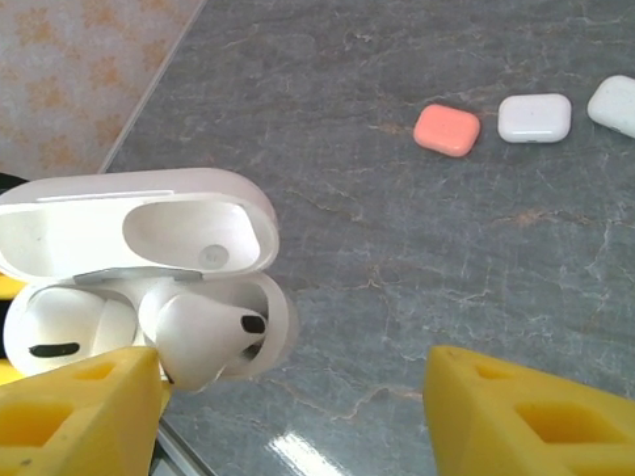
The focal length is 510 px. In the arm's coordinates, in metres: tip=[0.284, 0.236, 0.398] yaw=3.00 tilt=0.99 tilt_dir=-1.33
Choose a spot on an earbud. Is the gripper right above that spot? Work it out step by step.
Earbud: at (200, 329)
Going straight down, the gripper lands at: (534, 400)
Error right in the image ≈ -0.014 m
Error up in the image ≈ 0.006 m
Image right, in the arm's axes = (cos(yaw), sin(yaw)) = (cos(3.00), sin(3.00)) = (-0.990, 0.141)
Image up, in the arm's axes = (-sin(yaw), cos(yaw)) = (-0.141, -0.990)
Move = error right × image right + error up × image up = -0.014 × (-0.990, 0.141) + 0.006 × (-0.141, -0.990) = (0.013, -0.008) m
Target = tip + move = (0.284, 0.236) + (0.013, -0.008) = (0.297, 0.228) m
Distance to move = √(0.013² + (-0.008)²) = 0.015 m
Lined up (within 0.02 m)? 0.015 < 0.02, so yes
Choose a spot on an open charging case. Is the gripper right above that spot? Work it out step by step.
Open charging case: at (129, 234)
Going straight down, the gripper lands at: (534, 400)
Error right in the image ≈ -0.021 m
Error up in the image ≈ 0.022 m
Image right, in the arm's axes = (cos(yaw), sin(yaw)) = (cos(3.00), sin(3.00)) = (-0.990, 0.141)
Image up, in the arm's axes = (-sin(yaw), cos(yaw)) = (-0.141, -0.990)
Move = error right × image right + error up × image up = -0.021 × (-0.990, 0.141) + 0.022 × (-0.141, -0.990) = (0.018, -0.025) m
Target = tip + move = (0.284, 0.236) + (0.018, -0.025) = (0.302, 0.211) m
Distance to move = √(0.018² + (-0.025)²) = 0.031 m
Lined up (within 0.02 m)? 0.031 ≥ 0.02, so no
